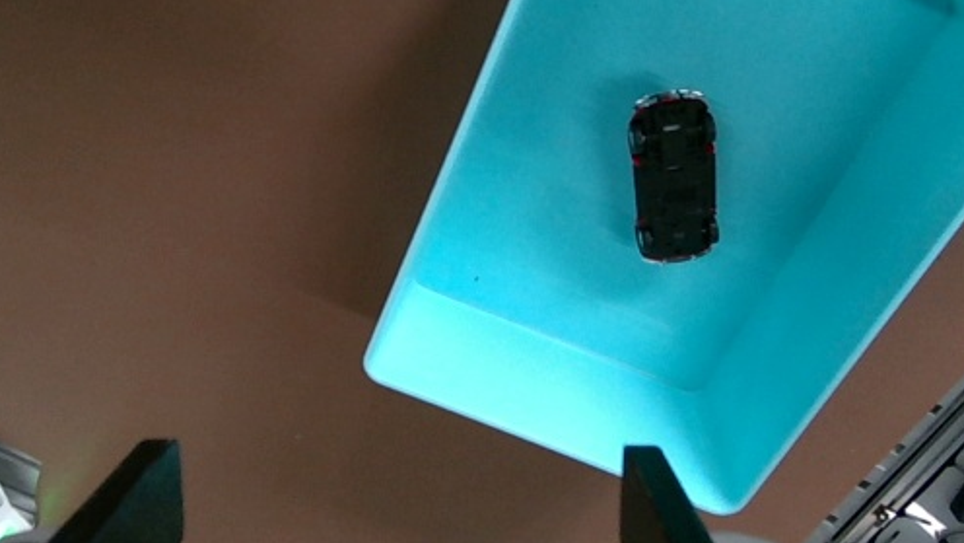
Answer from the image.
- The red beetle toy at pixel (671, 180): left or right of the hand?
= right
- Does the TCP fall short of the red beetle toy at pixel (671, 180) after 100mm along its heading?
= yep
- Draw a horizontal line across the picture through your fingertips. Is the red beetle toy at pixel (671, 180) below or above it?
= above
